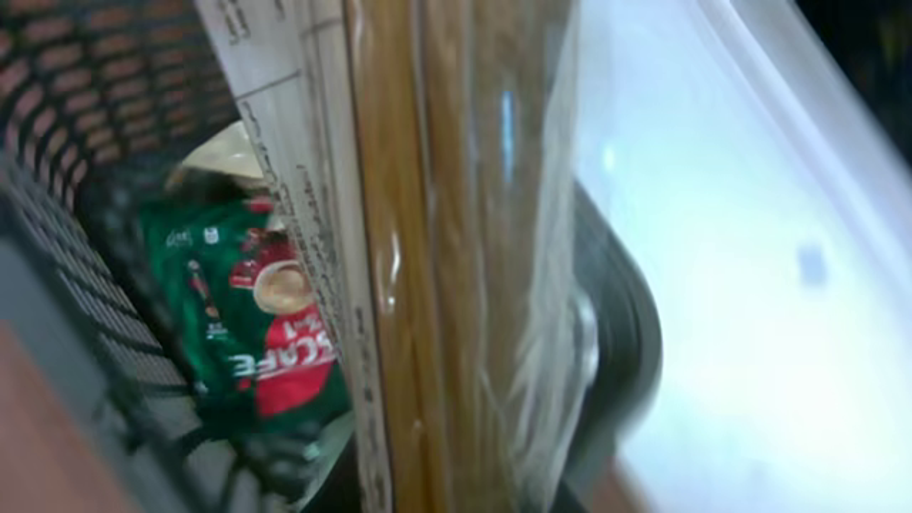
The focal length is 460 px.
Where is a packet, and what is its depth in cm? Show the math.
Pixel: (225, 270)
Opposite edges: (207, 203), (283, 429)
Span in the image = √((283 − 207)² + (429 − 203)²) = 238 px
True span ≈ 20.4 cm
Depth = focal length × true span ÷ span in the image = 460 × 20.4 ÷ 238 = 39.4 cm
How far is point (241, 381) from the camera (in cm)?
36.7
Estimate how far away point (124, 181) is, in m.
0.40
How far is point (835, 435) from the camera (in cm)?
38.1
